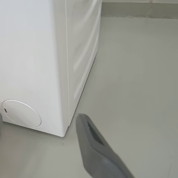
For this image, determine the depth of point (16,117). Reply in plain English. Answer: Point (16,117) has a depth from the camera of 17 in.
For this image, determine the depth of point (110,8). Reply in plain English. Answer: Point (110,8) has a depth from the camera of 35 in.
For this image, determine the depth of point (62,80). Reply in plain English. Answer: Point (62,80) has a depth from the camera of 13 in.
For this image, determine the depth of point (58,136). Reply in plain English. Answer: Point (58,136) has a depth from the camera of 18 in.
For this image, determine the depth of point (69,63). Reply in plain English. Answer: Point (69,63) has a depth from the camera of 14 in.
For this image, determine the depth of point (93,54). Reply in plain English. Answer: Point (93,54) has a depth from the camera of 25 in.
